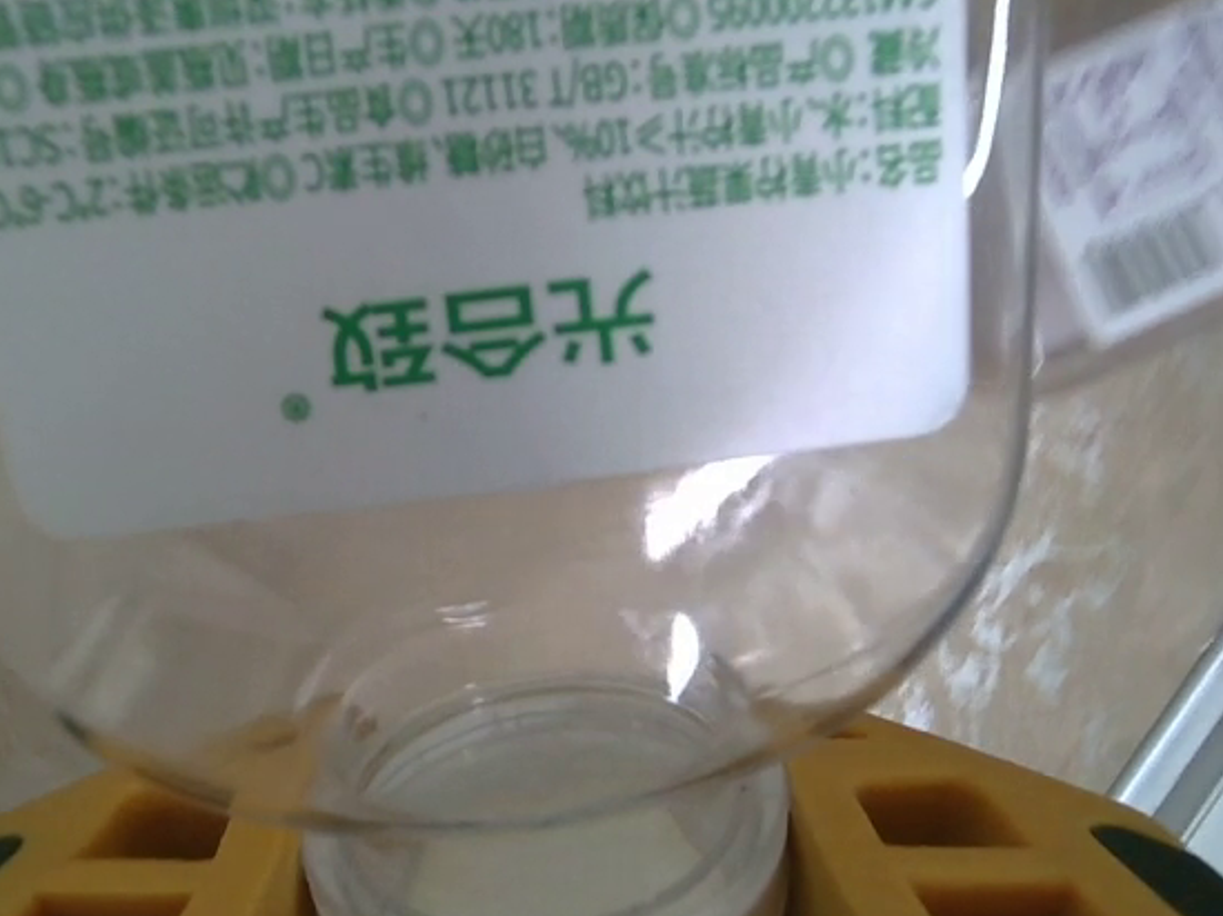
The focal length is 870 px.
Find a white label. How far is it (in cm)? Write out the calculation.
Position in the image: (1152, 107)
Opposite edges: (1149, 21), (1149, 327)
Size in the image = 327 - 21 = 306 px
Actual size ≈ 6.0 cm
Distance = focal length * actual size / size in the image = 870 * 6.0 / 306 = 17.1 cm
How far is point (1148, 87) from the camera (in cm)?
16.4
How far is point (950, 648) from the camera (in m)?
0.194
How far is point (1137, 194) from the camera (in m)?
0.161
